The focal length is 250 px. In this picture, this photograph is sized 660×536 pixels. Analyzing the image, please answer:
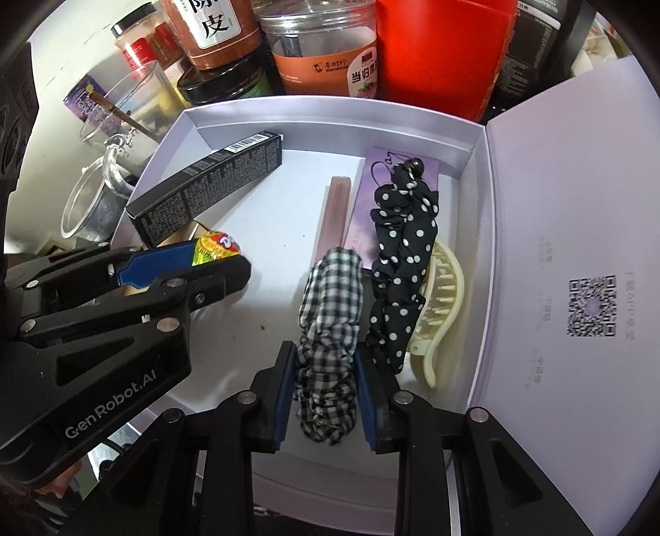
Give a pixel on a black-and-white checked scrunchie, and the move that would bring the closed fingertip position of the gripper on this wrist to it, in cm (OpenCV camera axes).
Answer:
(330,296), offset (0.1, -3.0, -1.4)

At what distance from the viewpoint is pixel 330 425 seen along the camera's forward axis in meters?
0.110

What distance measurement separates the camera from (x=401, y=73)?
0.437ft

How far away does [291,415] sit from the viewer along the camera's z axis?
138mm

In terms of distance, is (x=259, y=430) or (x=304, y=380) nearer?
(x=259, y=430)

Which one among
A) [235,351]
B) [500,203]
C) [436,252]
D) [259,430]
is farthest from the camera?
[235,351]

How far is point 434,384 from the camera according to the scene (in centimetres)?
11.7

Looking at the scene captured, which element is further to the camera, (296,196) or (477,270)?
(296,196)

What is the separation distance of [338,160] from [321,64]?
76 millimetres

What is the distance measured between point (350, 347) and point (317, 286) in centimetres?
3.3

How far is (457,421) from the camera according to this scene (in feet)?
0.220

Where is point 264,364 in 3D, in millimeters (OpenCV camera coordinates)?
(-37, 52, 148)

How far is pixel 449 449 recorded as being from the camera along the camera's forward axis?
64mm

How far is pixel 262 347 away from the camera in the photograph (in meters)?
0.151

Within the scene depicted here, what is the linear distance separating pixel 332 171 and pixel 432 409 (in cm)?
16.2

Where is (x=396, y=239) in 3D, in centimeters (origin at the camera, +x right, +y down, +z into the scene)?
(3.3, -1.9, 11.3)

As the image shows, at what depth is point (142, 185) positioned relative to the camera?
0.139 metres

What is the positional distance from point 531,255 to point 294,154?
0.573 feet
